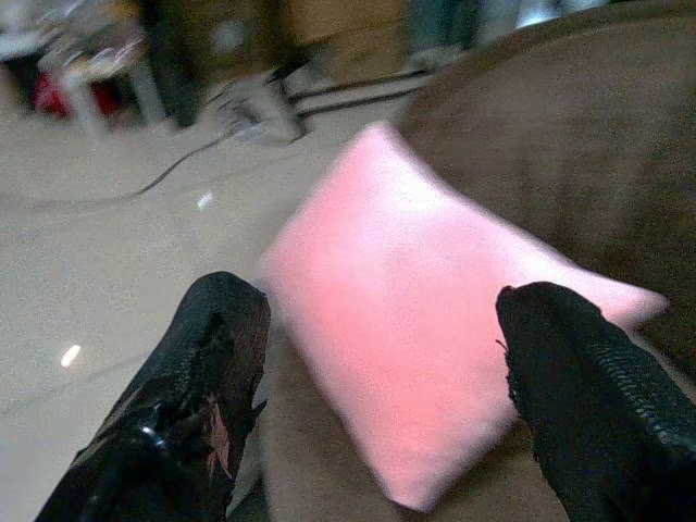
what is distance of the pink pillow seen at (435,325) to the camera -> Estimated at 39.8 cm.
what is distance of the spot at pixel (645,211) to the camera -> Estimated at 54.2 cm.
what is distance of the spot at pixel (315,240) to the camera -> Estimated at 51.9 cm.
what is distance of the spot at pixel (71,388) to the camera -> Estimated at 95.8 cm.
